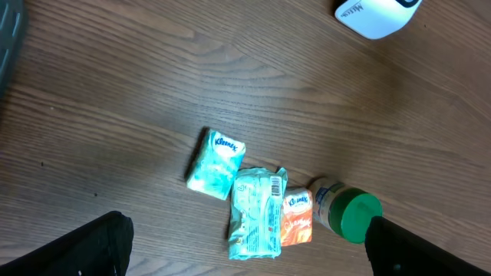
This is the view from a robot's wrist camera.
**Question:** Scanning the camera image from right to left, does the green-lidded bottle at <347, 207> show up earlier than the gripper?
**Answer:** Yes

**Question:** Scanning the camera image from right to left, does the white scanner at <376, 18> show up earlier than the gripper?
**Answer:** Yes

